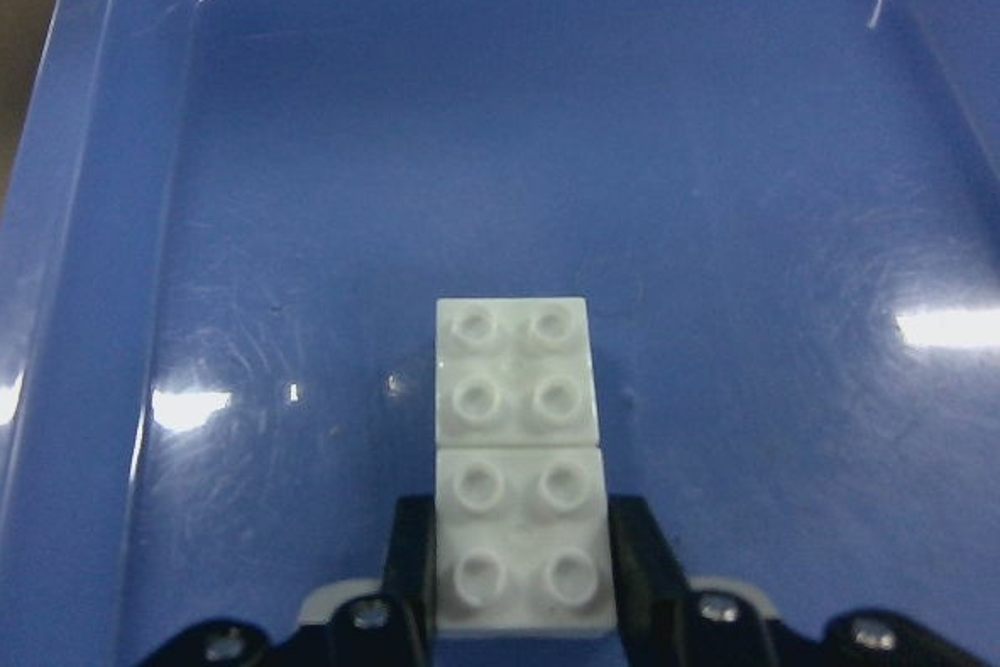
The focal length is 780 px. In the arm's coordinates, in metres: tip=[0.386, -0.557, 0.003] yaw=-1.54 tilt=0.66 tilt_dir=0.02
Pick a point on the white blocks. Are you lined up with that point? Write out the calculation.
White blocks: pixel (523, 449)
Going straight down, the gripper lands at: (521, 549)
Offset right in the picture ≈ -0.001 m
Offset up in the picture ≈ 0.013 m
Picture right, in the arm's axes = (cos(yaw), sin(yaw)) = (cos(-1.54), sin(-1.54)) = (0.031, -1.000)
Picture up, in the arm's axes = (-sin(yaw), cos(yaw)) = (1.000, 0.031)
Move = offset right × picture right + offset up × picture up = -0.001 × (0.031, -1.000) + 0.013 × (1.000, 0.031) = (0.013, 0.001) m
Target = tip + move = (0.386, -0.557) + (0.013, 0.001) = (0.399, -0.556) m
Distance to move = √(0.013² + 0.001²) = 0.013 m
Lined up (within 0.02 m)? 0.013 < 0.02, so yes
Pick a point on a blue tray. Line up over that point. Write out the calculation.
Blue tray: pixel (71, 276)
Going straight down, the gripper lands at: (521, 549)
Offset right in the picture ≈ -0.095 m
Offset up in the picture ≈ 0.051 m
Picture right, in the arm's axes = (cos(yaw), sin(yaw)) = (cos(-1.54), sin(-1.54)) = (0.031, -1.000)
Picture up, in the arm's axes = (-sin(yaw), cos(yaw)) = (1.000, 0.031)
Move = offset right × picture right + offset up × picture up = -0.095 × (0.031, -1.000) + 0.051 × (1.000, 0.031) = (0.048, 0.097) m
Target = tip + move = (0.386, -0.557) + (0.048, 0.097) = (0.434, -0.460) m
Distance to move = √(0.048² + 0.097²) = 0.108 m
Lined up already (within 0.02 m)? 0.108 ≥ 0.02, so no
